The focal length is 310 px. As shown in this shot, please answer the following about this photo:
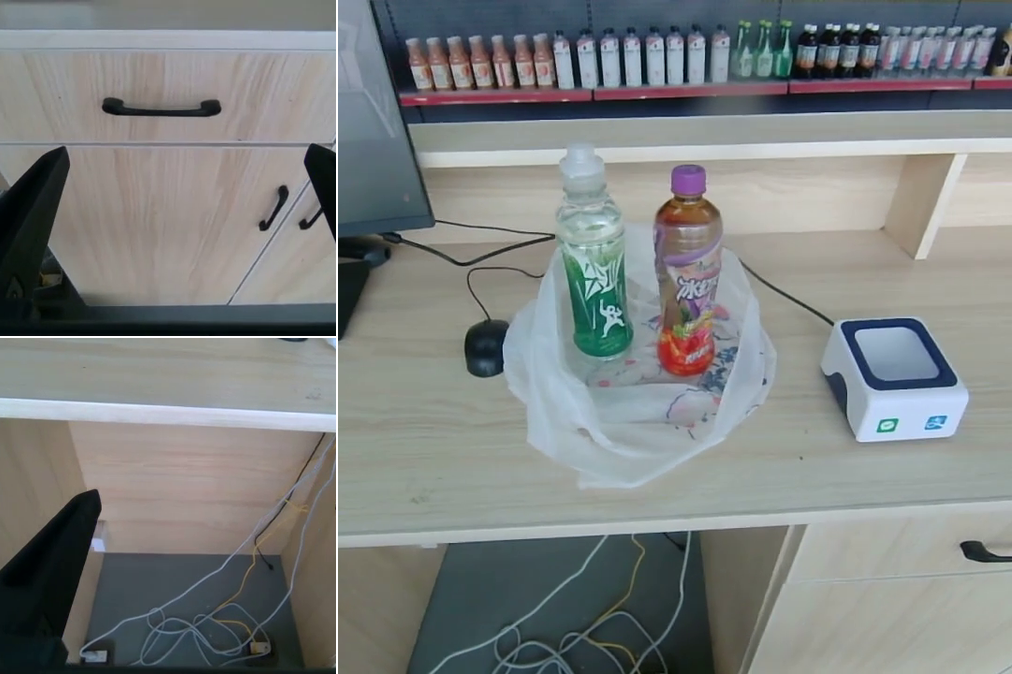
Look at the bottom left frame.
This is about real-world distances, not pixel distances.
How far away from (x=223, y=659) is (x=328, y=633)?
14.15 inches

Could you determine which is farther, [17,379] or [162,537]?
[162,537]

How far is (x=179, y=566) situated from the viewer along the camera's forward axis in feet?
3.926

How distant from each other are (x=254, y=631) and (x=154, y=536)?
0.500 m

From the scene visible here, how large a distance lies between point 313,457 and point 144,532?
0.645m

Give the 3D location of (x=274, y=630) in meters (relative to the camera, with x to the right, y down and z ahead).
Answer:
(0.376, 0.446, 1.051)

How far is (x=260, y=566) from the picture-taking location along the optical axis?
3.892 feet

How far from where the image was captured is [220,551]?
123.9 cm

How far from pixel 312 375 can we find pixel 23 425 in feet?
1.737

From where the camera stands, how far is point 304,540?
1.005 metres

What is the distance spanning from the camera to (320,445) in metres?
0.824

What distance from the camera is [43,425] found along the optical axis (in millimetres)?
706

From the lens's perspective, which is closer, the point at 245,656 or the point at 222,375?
the point at 222,375

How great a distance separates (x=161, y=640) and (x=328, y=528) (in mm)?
658

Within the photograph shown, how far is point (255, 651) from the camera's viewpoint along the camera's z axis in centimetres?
100.6

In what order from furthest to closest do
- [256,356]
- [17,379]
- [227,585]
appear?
[227,585] → [256,356] → [17,379]

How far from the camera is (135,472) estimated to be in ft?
3.125

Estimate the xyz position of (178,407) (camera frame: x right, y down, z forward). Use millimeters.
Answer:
(10, -86, 272)

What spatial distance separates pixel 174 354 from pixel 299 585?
37.63 inches

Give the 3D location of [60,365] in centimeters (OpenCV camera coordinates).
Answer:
(-10.4, -13.7, 31.2)

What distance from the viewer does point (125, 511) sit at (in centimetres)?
108.4

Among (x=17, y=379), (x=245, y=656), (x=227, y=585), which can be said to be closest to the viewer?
(x=17, y=379)

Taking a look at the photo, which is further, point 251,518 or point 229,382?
point 251,518
